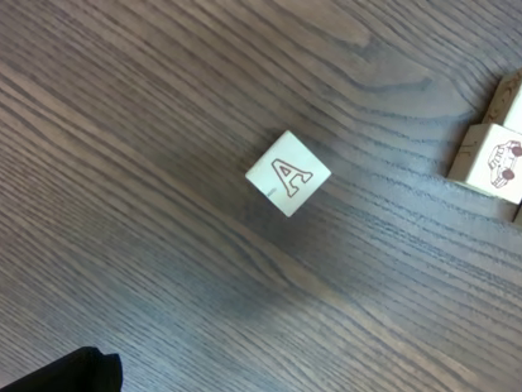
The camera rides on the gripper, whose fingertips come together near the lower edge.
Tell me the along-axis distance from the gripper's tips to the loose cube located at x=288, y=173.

11.5 cm

